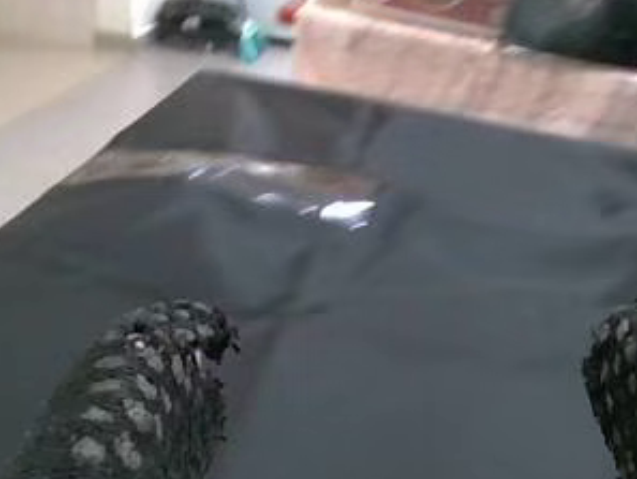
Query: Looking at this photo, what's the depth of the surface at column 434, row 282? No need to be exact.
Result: 41cm
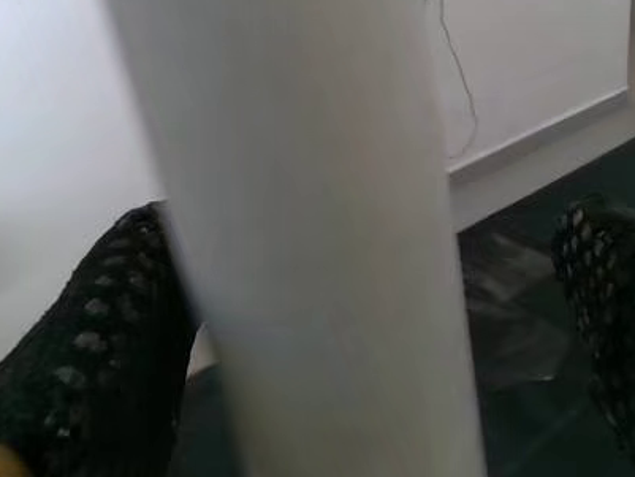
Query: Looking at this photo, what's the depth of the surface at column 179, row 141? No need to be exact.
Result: 7cm
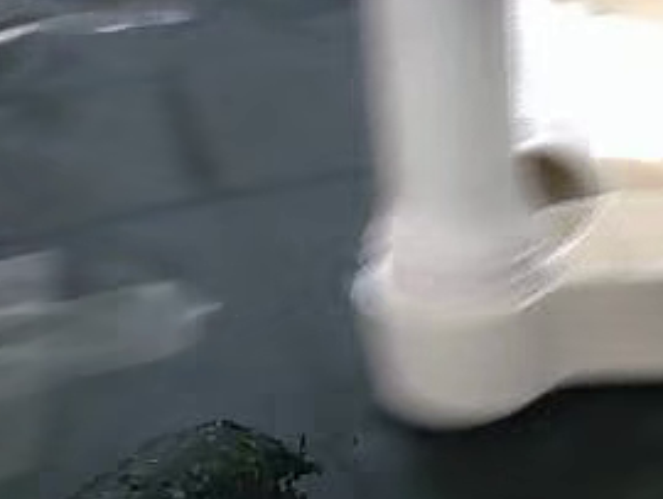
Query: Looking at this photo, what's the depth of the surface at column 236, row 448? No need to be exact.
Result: 9cm
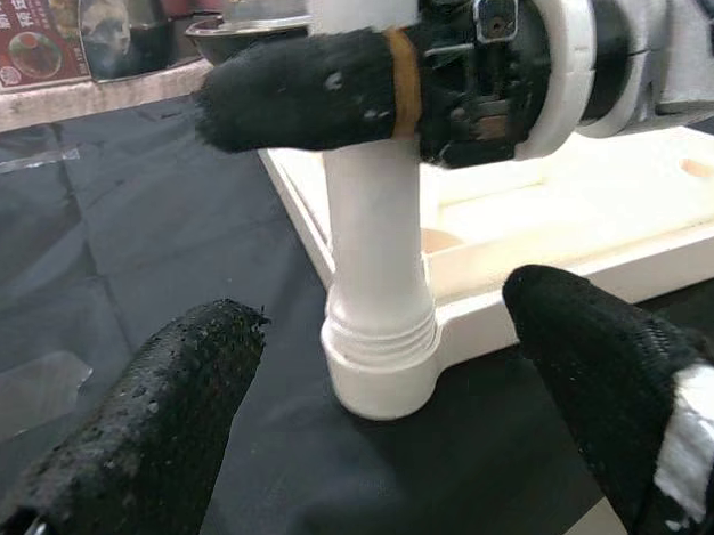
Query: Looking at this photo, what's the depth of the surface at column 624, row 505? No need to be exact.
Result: 7cm
